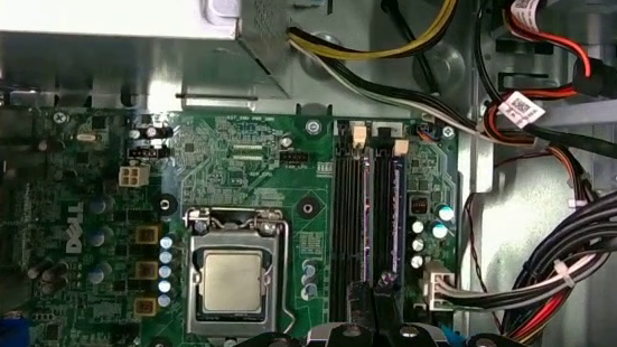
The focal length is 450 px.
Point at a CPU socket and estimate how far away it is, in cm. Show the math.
Location: (235, 269)
Opposite edges: (232, 336), (237, 230)
Size in the image = √((237 − 232)² + (336 − 230)²) = 106 px
Physical size ≈ 5.5 cm
Depth = focal length × physical size ÷ size in the image = 450 × 5.5 ÷ 106 = 23.3 cm
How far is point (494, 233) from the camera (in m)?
0.256
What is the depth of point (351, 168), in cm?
23.2
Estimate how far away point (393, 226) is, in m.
0.224
